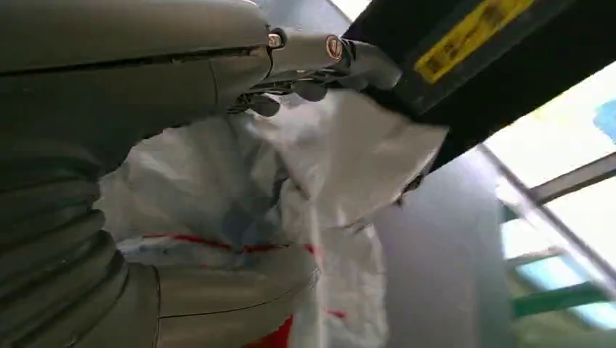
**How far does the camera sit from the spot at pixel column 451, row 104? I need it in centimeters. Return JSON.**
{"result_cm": 20.6}

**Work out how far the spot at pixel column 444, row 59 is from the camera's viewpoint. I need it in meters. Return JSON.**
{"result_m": 0.196}

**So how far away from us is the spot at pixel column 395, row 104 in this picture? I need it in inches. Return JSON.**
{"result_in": 8.8}

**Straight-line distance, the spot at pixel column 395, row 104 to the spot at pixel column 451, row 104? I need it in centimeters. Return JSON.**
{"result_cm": 3.8}

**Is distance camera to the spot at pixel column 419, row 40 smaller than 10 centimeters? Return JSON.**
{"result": false}

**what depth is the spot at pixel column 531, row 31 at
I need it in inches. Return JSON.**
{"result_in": 6.6}

